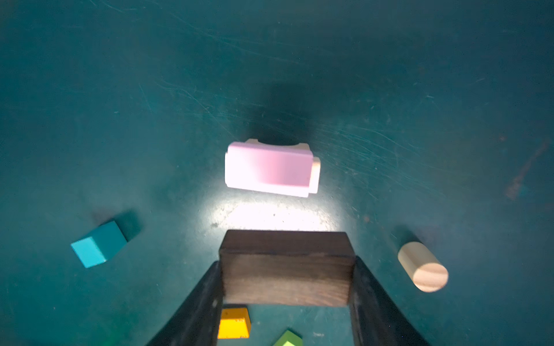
**Question:** Find the true width of the short tan wooden cylinder located at (x=428, y=273). A rough figure will do.
**Answer:** 1 inch

